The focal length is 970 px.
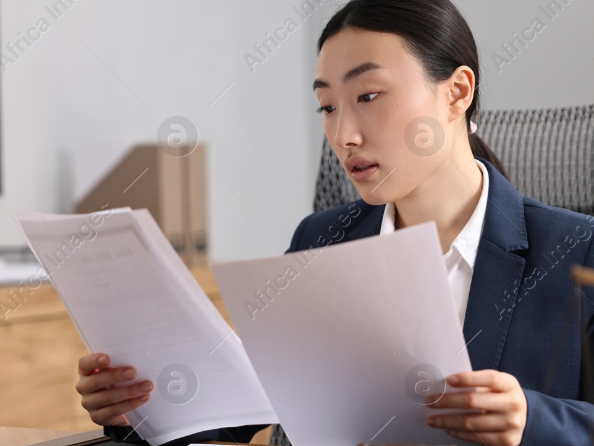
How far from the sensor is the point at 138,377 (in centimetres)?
116

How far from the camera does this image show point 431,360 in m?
0.92

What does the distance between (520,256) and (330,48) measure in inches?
16.8

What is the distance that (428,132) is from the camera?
4.88 ft

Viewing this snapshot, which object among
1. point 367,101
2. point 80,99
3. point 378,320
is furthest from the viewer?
point 80,99

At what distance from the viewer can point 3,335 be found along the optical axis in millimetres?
2297

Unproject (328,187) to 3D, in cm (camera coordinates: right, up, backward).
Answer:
(6, 7, -180)

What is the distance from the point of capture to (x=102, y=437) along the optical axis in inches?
48.4

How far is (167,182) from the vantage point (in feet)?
9.80

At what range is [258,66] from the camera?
13.0ft

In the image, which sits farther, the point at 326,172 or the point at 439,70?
the point at 326,172

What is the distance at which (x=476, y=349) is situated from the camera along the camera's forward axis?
130cm

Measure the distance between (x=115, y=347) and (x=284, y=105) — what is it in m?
3.06

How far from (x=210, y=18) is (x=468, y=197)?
2.40 metres

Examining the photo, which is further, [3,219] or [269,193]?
[269,193]

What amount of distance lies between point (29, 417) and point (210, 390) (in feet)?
4.53

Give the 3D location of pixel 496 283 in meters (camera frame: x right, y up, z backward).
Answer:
(0.28, -0.08, -1.34)

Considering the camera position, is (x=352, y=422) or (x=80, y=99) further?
(x=80, y=99)

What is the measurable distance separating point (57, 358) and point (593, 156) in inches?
57.1

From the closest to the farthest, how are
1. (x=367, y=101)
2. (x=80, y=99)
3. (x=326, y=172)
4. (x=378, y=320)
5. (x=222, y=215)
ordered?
(x=378, y=320) → (x=367, y=101) → (x=326, y=172) → (x=80, y=99) → (x=222, y=215)

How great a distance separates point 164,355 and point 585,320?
1.65ft

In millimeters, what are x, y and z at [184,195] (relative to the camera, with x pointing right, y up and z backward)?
(-353, 87, -3048)

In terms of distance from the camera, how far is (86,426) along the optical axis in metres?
2.60
